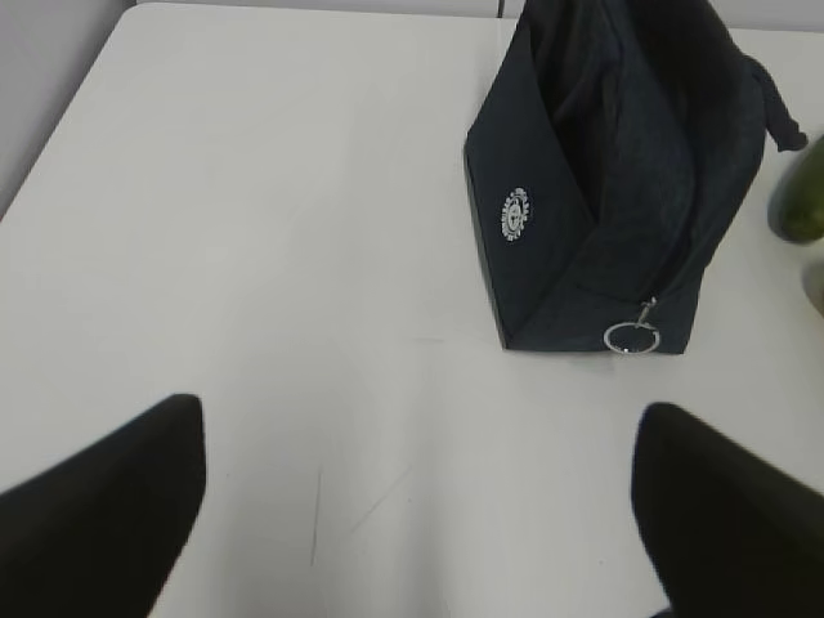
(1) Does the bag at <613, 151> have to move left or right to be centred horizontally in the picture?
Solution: Left.
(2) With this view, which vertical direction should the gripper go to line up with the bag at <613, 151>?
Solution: Up.
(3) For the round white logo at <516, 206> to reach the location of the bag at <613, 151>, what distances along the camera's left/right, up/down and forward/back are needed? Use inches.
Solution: 1.2 in to the right, then 0.5 in up, then 4.0 in back.
